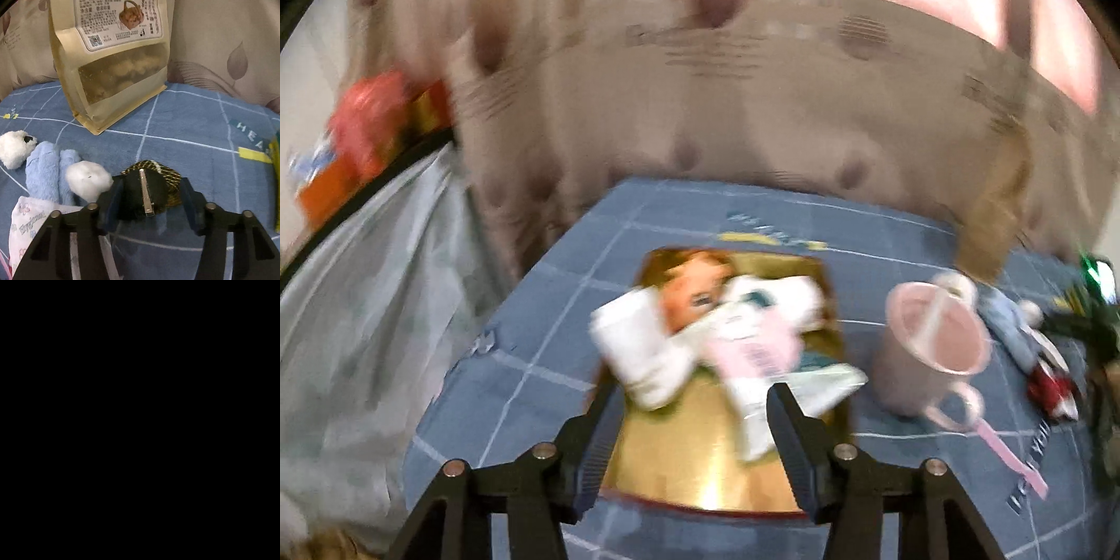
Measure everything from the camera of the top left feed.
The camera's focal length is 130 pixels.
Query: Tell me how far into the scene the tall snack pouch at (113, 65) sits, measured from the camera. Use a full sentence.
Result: In camera coordinates, the tall snack pouch at (113, 65) has a depth of 13.6 centimetres.
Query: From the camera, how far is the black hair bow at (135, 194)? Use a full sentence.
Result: The black hair bow at (135, 194) appears at a camera distance of 10.6 centimetres.
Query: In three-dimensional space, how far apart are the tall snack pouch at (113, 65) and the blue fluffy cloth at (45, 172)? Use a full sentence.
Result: The straight-line distance between the tall snack pouch at (113, 65) and the blue fluffy cloth at (45, 172) is 13.7 centimetres.
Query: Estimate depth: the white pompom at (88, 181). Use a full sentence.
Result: The camera is separated from the white pompom at (88, 181) by 9.5 centimetres.
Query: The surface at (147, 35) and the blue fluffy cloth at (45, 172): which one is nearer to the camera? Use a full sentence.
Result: In this photo, of the surface at (147, 35) and the blue fluffy cloth at (45, 172), the one closer to the camera is the blue fluffy cloth at (45, 172).
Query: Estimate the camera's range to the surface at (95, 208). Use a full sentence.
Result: Along the camera's viewing axis, the surface at (95, 208) is 7.3 centimetres out.
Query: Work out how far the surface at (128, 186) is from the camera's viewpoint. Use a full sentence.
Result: The distance from the camera to the surface at (128, 186) is 11.2 centimetres.
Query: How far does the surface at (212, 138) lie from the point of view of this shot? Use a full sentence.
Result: Seen from the camera, the surface at (212, 138) lies at a depth of 16.2 centimetres.
